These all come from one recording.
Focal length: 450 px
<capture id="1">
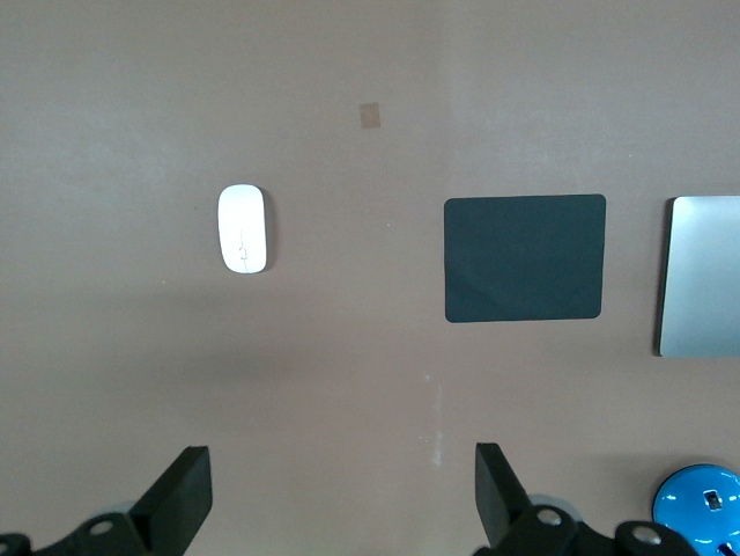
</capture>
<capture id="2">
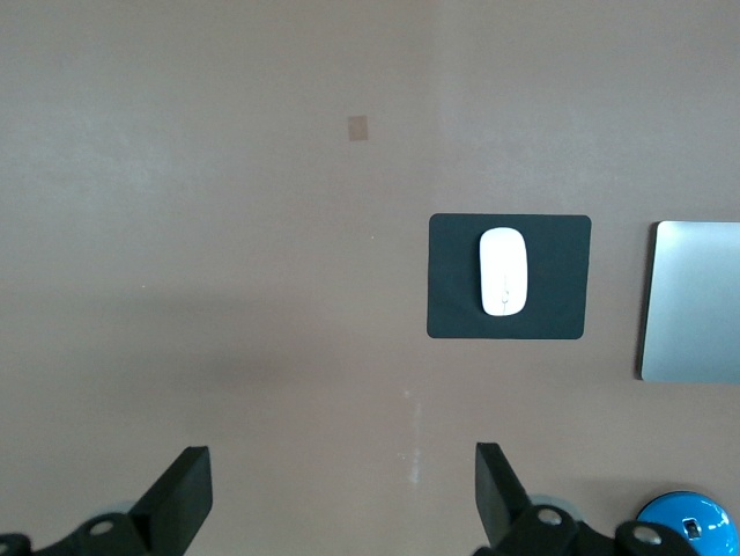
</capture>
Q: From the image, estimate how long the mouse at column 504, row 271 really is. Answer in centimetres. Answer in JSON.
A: {"result_cm": 11}
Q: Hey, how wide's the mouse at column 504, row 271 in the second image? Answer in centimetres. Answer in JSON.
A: {"result_cm": 6}
